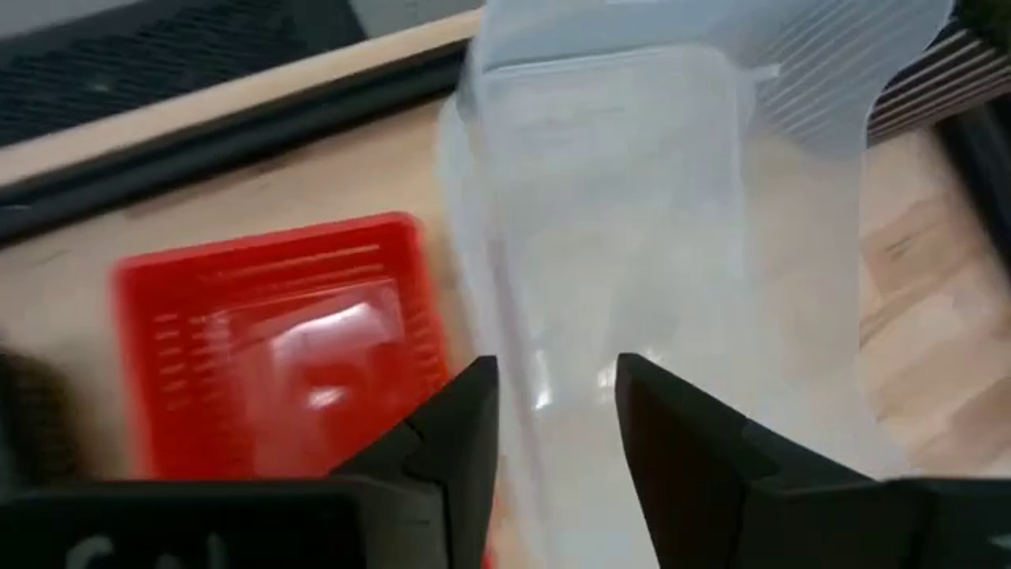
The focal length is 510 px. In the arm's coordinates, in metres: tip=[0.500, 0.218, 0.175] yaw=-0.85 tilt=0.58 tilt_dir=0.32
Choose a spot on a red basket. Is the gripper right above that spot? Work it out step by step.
Red basket: pixel (278, 342)
Where the gripper would land: (451, 381)
Offset right in the image ~ -0.086 m
Offset up in the image ~ 0.020 m
Image right, in the arm's axes = (cos(yaw), sin(yaw)) = (cos(-0.85), sin(-0.85)) = (0.660, -0.751)
Image up, in the arm's axes = (-sin(yaw), cos(yaw)) = (0.751, 0.660)
Move = offset right * image right + offset up * image up = -0.086 * (0.660, -0.751) + 0.020 * (0.751, 0.660) = (-0.042, 0.078) m
New position = tip + move = (0.500, 0.218) + (-0.042, 0.078) = (0.458, 0.296) m
Distance to move = sqrt((-0.042)**2 + 0.078**2) = 0.089 m
Lined up (within 0.02 m)? 0.089 >= 0.02, so no
